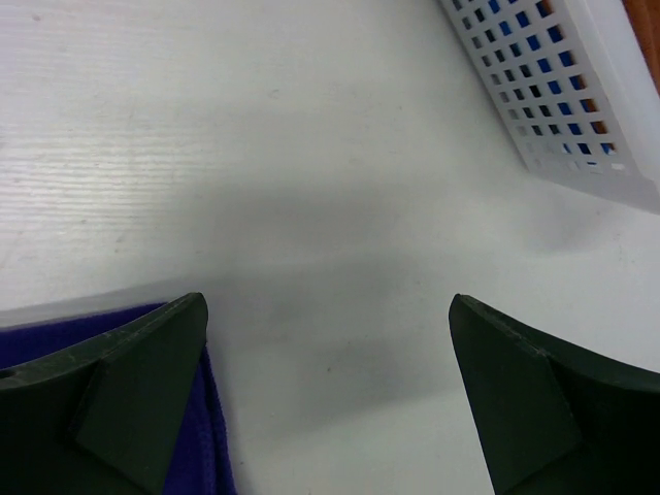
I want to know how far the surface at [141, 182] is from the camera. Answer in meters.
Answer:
0.177
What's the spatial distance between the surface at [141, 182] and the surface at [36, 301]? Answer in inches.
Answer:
2.6
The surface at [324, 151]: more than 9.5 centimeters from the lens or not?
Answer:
yes
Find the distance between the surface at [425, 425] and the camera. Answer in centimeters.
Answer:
23.5
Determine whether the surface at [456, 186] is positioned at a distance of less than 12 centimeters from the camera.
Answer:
no
